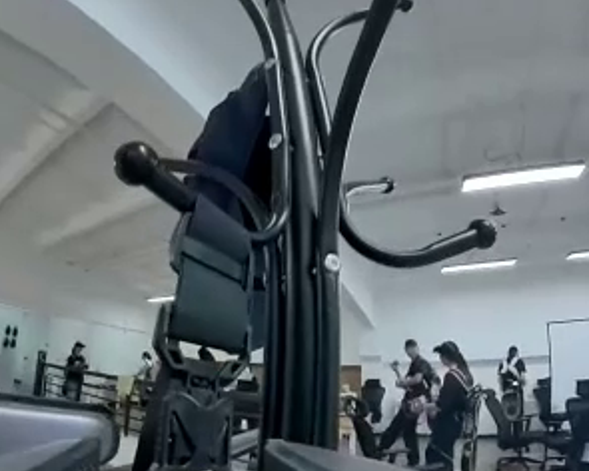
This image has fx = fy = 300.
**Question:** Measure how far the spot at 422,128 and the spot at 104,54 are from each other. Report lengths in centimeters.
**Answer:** 284.0 cm

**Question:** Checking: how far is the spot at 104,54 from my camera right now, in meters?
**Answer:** 0.736 m

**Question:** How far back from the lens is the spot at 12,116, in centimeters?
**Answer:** 194.5 cm

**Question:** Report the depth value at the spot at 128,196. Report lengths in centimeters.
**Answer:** 328.9 cm

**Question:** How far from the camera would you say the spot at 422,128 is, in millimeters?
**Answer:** 2958 mm

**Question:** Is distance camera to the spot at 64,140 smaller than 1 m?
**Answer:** No

